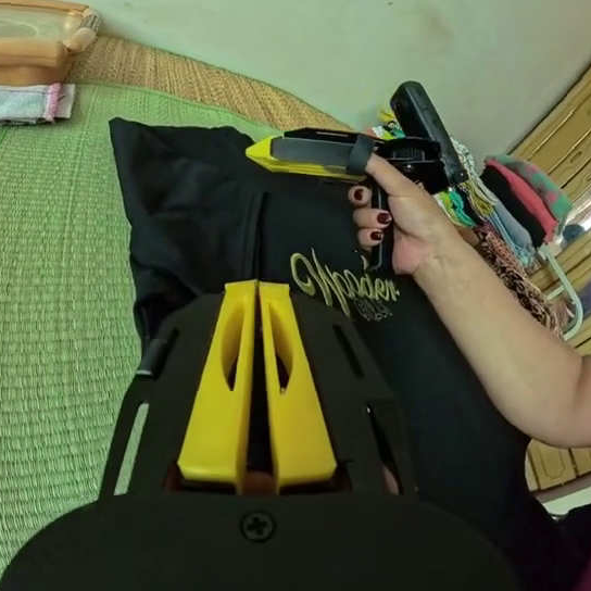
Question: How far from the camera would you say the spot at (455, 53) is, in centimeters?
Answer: 102.5

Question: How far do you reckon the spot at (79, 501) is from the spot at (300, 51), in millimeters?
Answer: 1222

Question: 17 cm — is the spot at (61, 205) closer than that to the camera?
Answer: No.

